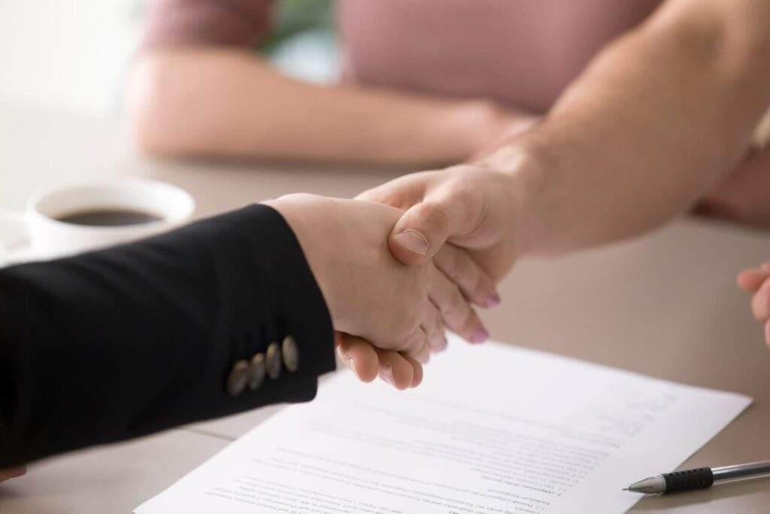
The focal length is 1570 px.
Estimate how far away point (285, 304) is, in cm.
89.1
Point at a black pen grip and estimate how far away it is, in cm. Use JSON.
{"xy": [688, 480], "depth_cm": 92.6}
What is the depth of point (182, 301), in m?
0.85
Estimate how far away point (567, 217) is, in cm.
121.3
